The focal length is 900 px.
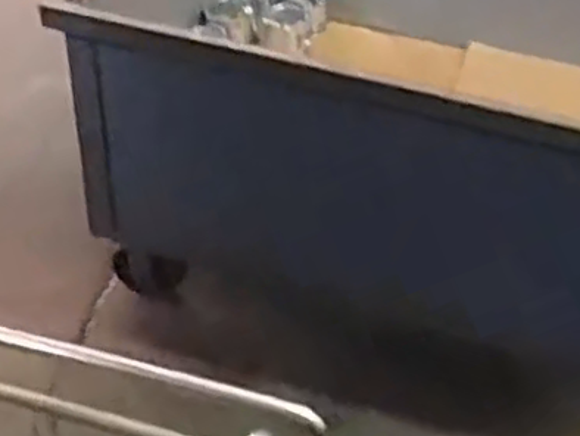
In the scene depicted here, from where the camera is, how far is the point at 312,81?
4.845 ft

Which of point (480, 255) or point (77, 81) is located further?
point (480, 255)

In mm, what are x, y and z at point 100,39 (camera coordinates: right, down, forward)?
(-294, -279, 1407)

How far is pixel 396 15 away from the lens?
2.155m

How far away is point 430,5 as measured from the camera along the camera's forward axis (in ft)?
6.932

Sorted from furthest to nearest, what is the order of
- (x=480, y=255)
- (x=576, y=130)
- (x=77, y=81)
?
(x=480, y=255)
(x=77, y=81)
(x=576, y=130)

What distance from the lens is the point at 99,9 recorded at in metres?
1.369

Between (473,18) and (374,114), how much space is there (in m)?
0.773

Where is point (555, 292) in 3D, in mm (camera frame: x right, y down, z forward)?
(479, 133, 1611)

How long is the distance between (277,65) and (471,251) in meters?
0.497

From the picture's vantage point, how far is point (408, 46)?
1919 mm

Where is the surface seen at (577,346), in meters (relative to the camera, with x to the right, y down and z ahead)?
(0.540, 0.241, 1.680)

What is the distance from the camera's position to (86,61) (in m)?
1.441

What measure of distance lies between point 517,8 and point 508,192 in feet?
2.513

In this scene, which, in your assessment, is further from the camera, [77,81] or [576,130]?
[77,81]

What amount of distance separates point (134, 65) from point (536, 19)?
3.443ft

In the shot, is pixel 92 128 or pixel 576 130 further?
pixel 92 128

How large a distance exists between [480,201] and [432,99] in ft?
0.754

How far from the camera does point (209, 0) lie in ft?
6.027

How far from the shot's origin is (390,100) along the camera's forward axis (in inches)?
57.17

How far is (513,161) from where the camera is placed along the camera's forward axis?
143.0 centimetres

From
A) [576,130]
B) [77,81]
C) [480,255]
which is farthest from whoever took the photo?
[480,255]

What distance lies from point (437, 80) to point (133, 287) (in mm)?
772
